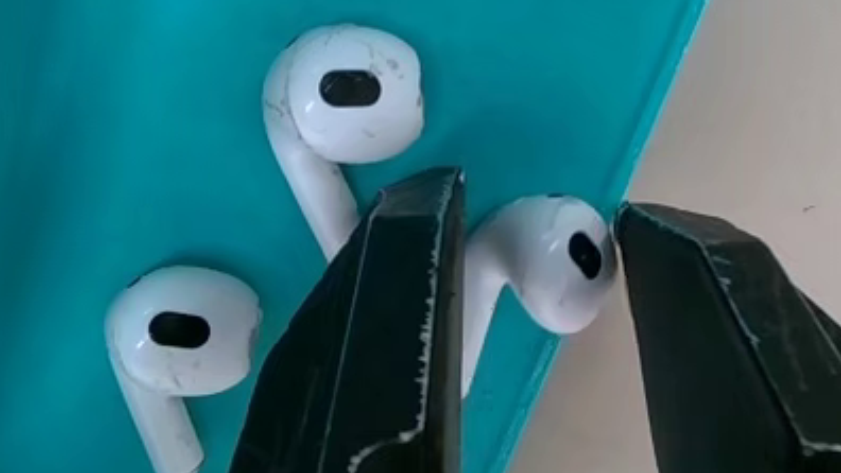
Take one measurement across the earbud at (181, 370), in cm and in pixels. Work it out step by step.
True size ~ 1.5 cm
Endpoints: (107, 333), (222, 392)
Apparent size = sqrt((222 - 107)**2 + (392 - 333)**2) = 129 px
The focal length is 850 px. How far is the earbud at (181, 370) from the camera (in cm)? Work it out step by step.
Depth = focal length * true size / apparent size = 850 * 1.5 / 129 = 9.9 cm
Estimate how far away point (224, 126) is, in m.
0.100
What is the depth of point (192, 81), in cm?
9.8
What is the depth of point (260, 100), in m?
0.099
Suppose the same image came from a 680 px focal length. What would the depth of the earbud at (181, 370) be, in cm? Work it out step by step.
Depth = focal length * true size / apparent size = 680 * 1.5 / 129 = 7.9 cm
